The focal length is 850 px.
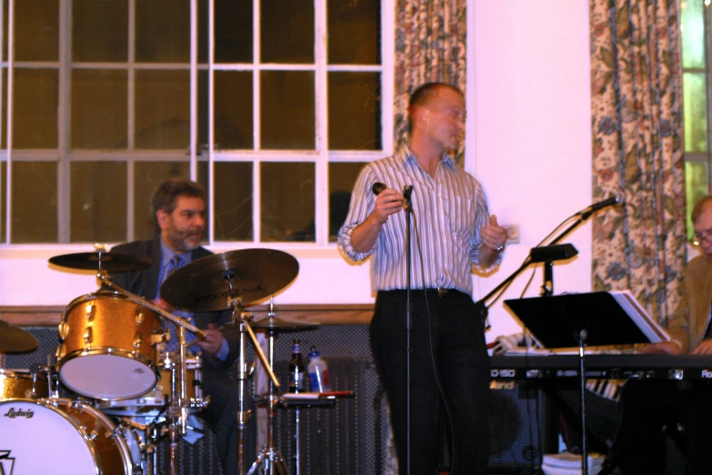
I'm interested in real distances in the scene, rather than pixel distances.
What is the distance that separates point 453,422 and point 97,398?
172cm

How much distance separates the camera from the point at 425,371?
3141 mm

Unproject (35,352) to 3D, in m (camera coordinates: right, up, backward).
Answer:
(-1.81, -0.65, -4.82)

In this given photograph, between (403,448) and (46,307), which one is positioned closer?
(403,448)

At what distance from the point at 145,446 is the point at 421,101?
205 centimetres

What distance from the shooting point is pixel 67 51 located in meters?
5.18

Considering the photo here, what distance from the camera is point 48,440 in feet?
12.2

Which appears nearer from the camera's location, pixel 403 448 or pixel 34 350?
pixel 403 448

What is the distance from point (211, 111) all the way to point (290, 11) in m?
0.80

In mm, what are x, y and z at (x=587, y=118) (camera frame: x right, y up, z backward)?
(1391, 712, -5109)

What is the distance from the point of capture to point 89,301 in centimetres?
376

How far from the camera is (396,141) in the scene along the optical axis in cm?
493

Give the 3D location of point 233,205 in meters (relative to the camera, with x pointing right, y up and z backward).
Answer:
(-0.74, 0.19, -5.12)

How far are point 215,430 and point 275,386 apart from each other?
39.7 inches

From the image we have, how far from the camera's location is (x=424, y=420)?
3094 mm

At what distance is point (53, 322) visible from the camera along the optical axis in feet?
15.6

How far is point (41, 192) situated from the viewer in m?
5.10

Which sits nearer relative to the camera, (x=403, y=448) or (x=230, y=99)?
(x=403, y=448)

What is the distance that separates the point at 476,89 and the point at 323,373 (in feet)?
6.30

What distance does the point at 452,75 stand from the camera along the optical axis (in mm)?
4969

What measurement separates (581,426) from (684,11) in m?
3.16
